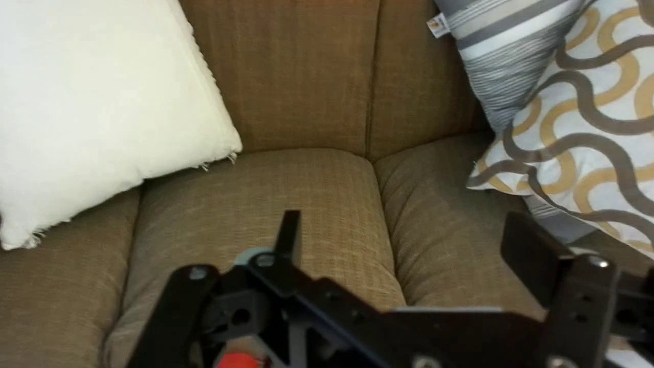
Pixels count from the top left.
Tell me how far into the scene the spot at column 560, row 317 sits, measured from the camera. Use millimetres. 84 mm
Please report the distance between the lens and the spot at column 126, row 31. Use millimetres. 590 mm
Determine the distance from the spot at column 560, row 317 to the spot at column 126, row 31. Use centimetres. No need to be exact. 68 cm
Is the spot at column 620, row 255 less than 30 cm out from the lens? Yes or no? no
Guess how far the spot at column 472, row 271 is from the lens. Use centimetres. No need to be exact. 72 cm
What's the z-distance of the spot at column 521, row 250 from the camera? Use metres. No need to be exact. 0.14 m
